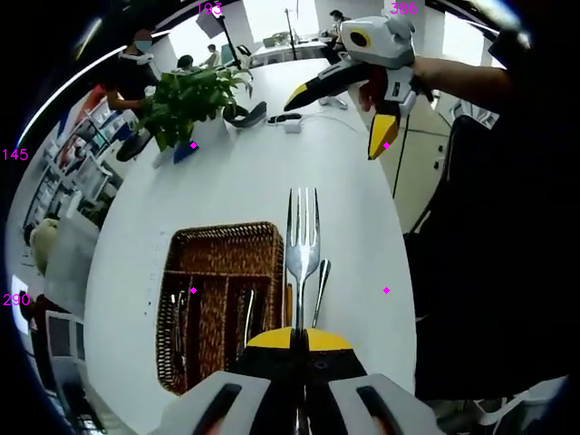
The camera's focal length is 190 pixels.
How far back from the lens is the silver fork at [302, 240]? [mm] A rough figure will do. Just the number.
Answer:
136
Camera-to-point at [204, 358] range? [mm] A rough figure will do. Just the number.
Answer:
278
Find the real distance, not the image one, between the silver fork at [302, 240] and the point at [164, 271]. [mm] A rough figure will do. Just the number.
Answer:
354
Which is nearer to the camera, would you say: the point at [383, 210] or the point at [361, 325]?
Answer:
point at [361, 325]
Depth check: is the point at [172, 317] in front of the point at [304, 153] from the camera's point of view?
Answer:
Yes.
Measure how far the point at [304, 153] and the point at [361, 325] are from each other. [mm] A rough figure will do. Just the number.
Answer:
433
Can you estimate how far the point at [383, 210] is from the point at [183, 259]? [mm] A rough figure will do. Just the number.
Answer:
460
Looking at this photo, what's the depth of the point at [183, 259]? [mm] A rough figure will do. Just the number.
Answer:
381
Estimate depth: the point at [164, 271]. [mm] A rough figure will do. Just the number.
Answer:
326
